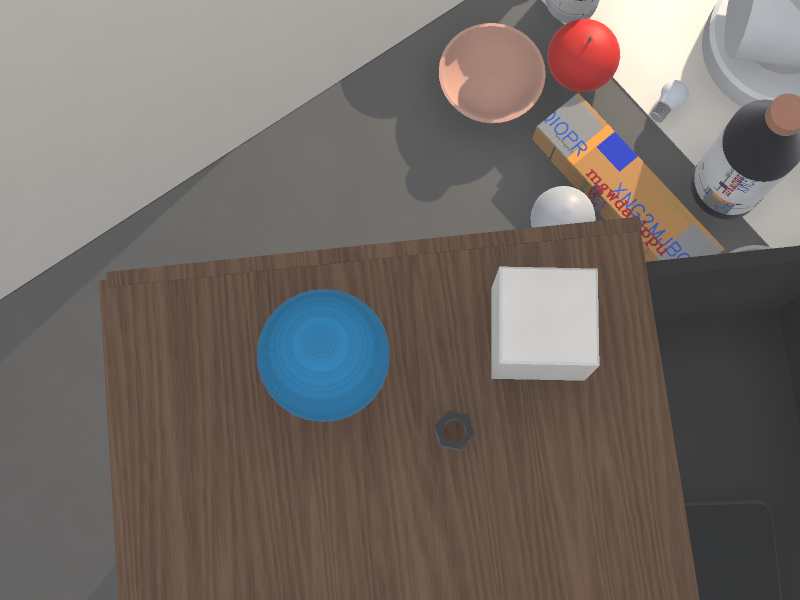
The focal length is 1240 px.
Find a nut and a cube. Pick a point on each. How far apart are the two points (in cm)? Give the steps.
Nut: pixel (459, 419), depth ≈ 55.8 cm
Cube: pixel (544, 323), depth ≈ 53.4 cm
Difference across the image ≈ 5.6 cm
Depth difference = 55.8 - 53.4 = 2.4 cm
Distance = √(difference across the image² + depth difference²) = √(5.6² + 2.4²) = 6.1 cm
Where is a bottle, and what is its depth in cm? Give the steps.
Pixel: (748, 157)
Edge pixels: (725, 128), (779, 181)
Apparent size = √((779 - 725)² + (181 - 128)²) = 76 px
True size ≈ 6.3 cm
Distance from the camera = focal length × true size / apparent size = 1240 × 6.3 / 76 = 102.8 cm
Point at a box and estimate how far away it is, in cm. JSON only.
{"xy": [620, 182], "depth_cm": 109.6}
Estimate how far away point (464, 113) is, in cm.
111.4
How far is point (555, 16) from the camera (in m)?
1.17
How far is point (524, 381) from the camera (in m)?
0.57
